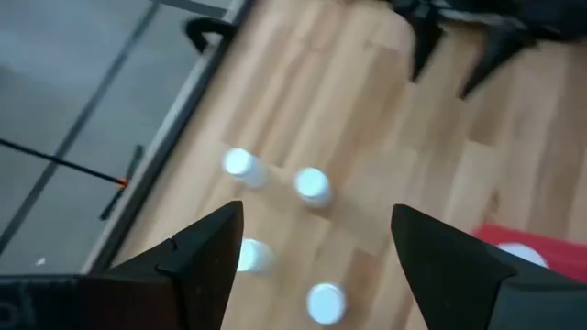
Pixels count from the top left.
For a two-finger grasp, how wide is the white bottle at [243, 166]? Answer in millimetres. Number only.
36
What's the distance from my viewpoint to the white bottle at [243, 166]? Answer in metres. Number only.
0.376
